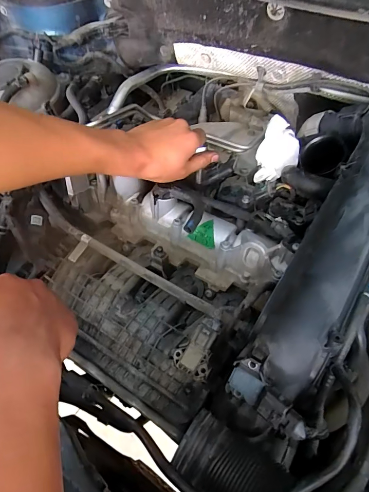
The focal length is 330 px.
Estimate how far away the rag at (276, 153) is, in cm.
54.8
